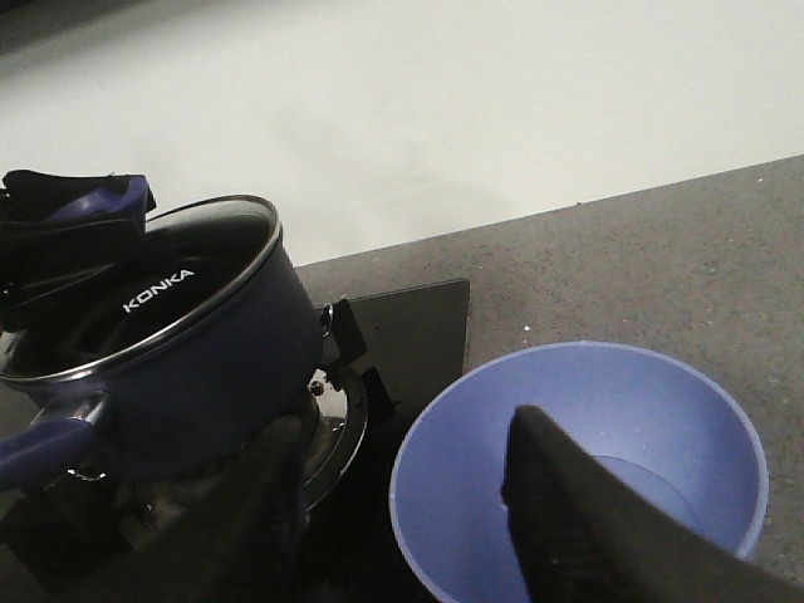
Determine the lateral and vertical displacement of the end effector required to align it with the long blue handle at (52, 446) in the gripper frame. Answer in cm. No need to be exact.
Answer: Left 16 centimeters, then down 9 centimeters
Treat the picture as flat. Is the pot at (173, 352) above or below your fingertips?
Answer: Above
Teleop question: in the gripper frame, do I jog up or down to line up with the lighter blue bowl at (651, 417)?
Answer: Down
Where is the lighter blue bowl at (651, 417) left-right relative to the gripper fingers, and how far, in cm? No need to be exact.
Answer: Right 12 centimeters
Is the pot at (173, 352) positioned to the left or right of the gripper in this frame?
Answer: Left
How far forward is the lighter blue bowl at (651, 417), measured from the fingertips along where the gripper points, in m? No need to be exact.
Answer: 0.16 meters
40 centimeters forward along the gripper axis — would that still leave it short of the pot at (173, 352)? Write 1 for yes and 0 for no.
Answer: 0
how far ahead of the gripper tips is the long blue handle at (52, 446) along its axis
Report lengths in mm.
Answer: 136 millimeters
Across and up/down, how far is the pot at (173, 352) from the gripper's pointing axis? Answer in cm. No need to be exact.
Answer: Left 11 centimeters, then down 6 centimeters
